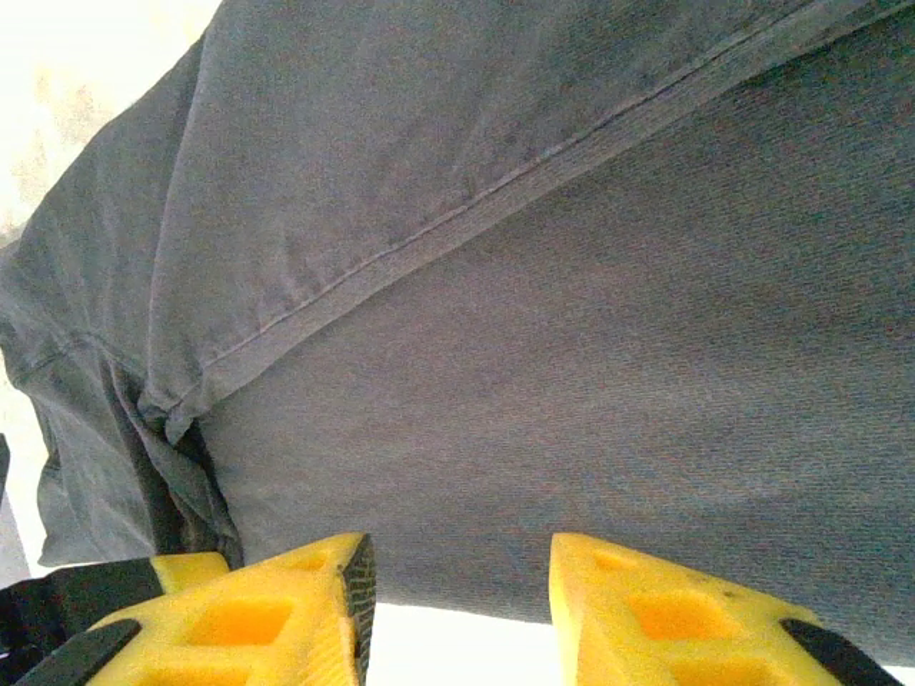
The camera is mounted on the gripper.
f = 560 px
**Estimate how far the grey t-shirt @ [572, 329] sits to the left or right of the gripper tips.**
Approximately 0.029 m to the right.

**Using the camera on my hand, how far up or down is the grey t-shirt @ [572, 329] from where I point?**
Nudge it 0.013 m up.

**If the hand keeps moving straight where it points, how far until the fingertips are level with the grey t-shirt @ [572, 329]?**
The grey t-shirt @ [572, 329]: 0.065 m.

